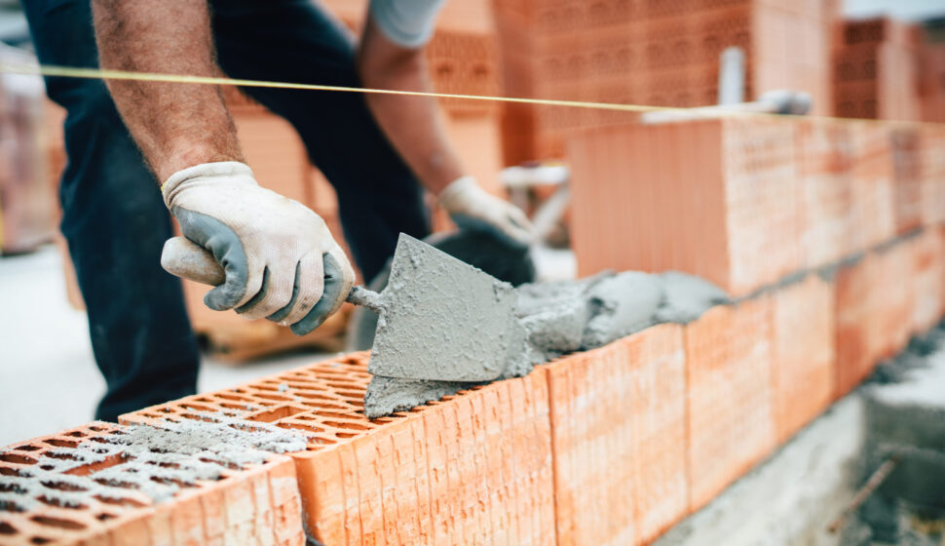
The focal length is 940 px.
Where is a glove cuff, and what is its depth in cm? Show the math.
Pixel: (204, 175)
Endpoints: (161, 187), (248, 166)
Size in the image = √((248 - 161)² + (187 - 166)²) = 89 px
Physical size ≈ 7.9 cm
Depth = focal length × physical size / size in the image = 940 × 7.9 / 89 = 83.4 cm
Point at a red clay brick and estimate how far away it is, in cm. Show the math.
Pixel: (689, 201)
Endpoints: (574, 195), (798, 205)
Size in the image = √((798 - 574)² + (205 - 195)²) = 224 px
Physical size ≈ 31.2 cm
Depth = focal length × physical size / size in the image = 940 × 31.2 / 224 = 130.9 cm
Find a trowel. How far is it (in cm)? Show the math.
Pixel: (416, 312)
Endpoints: (165, 251), (518, 341)
Size in the image = √((518 - 165)² + (341 - 251)²) = 364 px
Physical size ≈ 33.4 cm
Depth = focal length × physical size / size in the image = 940 × 33.4 / 364 = 86.3 cm
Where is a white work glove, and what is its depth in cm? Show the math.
Pixel: (257, 246)
Endpoints: (170, 177), (335, 310)
Size in the image = √((335 - 170)² + (310 - 177)²) = 212 px
Physical size ≈ 18.0 cm
Depth = focal length × physical size / size in the image = 940 × 18.0 / 212 = 79.8 cm
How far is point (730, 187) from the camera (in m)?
1.240
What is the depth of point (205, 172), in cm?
81.5
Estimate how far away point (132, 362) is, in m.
1.014
